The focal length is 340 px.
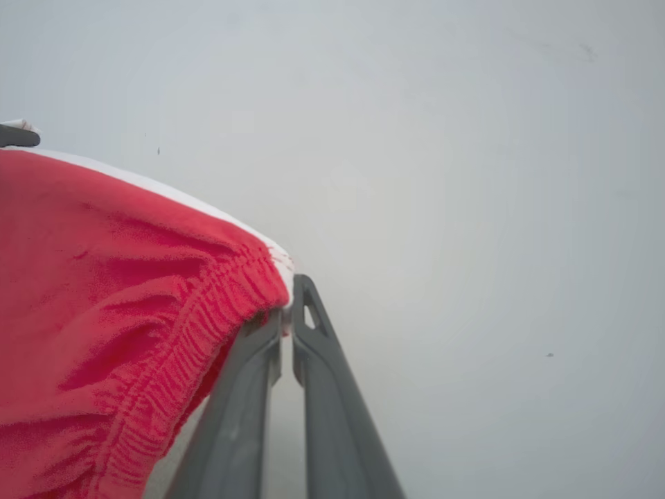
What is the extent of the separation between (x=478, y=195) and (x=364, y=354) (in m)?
0.228

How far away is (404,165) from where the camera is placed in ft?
1.310

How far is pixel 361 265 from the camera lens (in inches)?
16.49

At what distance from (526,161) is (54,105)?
2.152ft

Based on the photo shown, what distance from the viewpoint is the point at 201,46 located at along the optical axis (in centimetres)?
42.3

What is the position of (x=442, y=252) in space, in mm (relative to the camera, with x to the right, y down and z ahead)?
(123, 4, 400)

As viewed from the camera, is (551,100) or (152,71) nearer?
(551,100)

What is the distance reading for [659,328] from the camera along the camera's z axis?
0.380 metres

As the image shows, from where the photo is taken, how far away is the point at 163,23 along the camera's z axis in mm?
429

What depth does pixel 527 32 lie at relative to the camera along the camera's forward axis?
38.3 cm

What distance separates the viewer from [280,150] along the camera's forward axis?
42.1cm

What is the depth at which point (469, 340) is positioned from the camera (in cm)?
40.5

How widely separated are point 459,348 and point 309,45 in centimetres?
40.6

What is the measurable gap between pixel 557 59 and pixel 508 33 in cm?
5.9

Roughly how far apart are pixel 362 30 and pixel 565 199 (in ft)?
0.985

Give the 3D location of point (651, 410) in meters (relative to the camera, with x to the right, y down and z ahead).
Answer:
(0.345, 0.174, 0.386)

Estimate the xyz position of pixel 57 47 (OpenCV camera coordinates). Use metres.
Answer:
(-0.416, -0.308, 0.462)

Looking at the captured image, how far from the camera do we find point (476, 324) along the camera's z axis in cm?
40.2

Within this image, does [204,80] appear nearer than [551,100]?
No

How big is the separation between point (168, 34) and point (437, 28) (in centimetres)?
34.2
